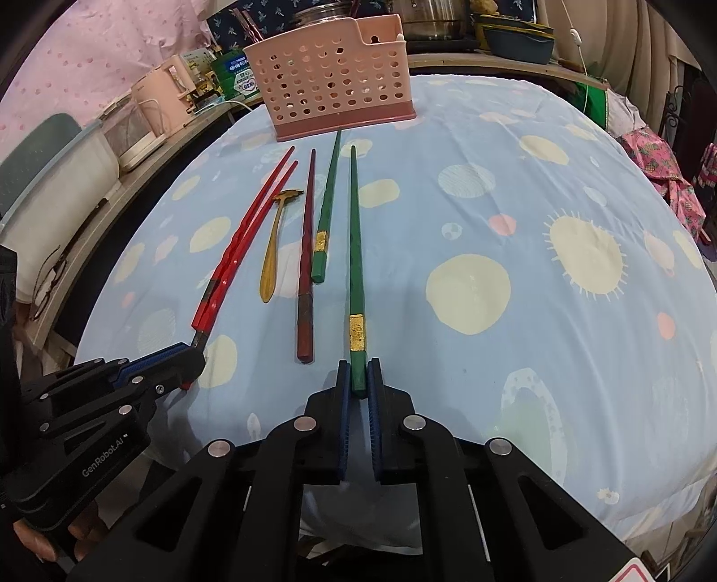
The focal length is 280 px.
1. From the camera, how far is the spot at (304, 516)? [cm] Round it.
Somewhere near 9 cm.
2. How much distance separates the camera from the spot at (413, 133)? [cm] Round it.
Roughly 25 cm from the viewpoint.
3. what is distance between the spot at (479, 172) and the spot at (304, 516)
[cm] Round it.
approx 25 cm
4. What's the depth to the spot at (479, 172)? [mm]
About 190 mm.
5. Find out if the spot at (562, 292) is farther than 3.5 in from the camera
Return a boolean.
True
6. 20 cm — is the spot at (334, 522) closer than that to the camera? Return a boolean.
True
